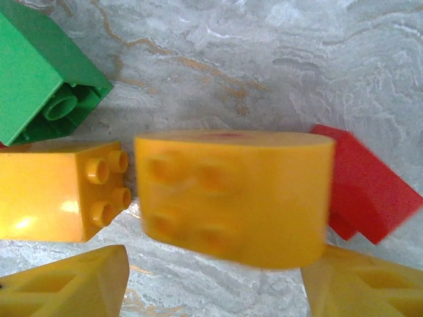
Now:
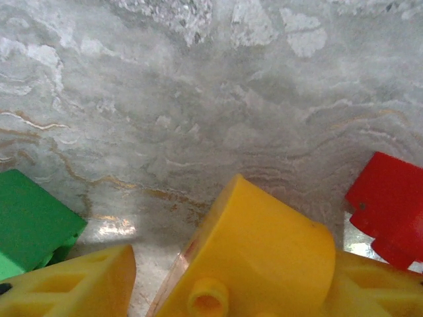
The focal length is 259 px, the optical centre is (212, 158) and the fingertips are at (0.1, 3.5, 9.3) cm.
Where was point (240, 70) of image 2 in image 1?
out of view
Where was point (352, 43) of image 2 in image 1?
out of view
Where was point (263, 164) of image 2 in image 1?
[299, 46]
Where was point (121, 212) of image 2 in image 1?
[151, 78]
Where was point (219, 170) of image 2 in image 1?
[256, 46]
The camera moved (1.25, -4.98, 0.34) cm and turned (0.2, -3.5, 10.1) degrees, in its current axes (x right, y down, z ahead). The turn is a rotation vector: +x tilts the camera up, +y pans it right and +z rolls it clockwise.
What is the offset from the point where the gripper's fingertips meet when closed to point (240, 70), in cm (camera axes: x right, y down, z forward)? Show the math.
In image 1: out of view, so can't triangulate
Depth by eye ≈ 8.6 cm
Right of the camera = (x - centre x) * depth / focal length = (240 - 212) * 8.6 / 259 = 0.9 cm
Down from the camera = (y - centre y) * depth / focal length = (70 - 158) * 8.6 / 259 = -2.9 cm
Offset = (right, down, depth) - fingertips = (0.9, -2.9, 8.6) - (0.1, 3.5, 9.3) = (0.8, -6.4, -0.7) cm
Between the fingers? no
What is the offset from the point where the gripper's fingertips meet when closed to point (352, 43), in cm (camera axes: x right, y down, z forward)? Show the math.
In image 1: out of view, so can't triangulate
Depth by eye ≈ 8.0 cm
Right of the camera = (x - centre x) * depth / focal length = (352 - 212) * 8.0 / 259 = 4.3 cm
Down from the camera = (y - centre y) * depth / focal length = (43 - 158) * 8.0 / 259 = -3.6 cm
Offset = (right, down, depth) - fingertips = (4.3, -3.6, 8.0) - (0.1, 3.5, 9.3) = (4.2, -7.1, -1.3) cm
Between the fingers? no
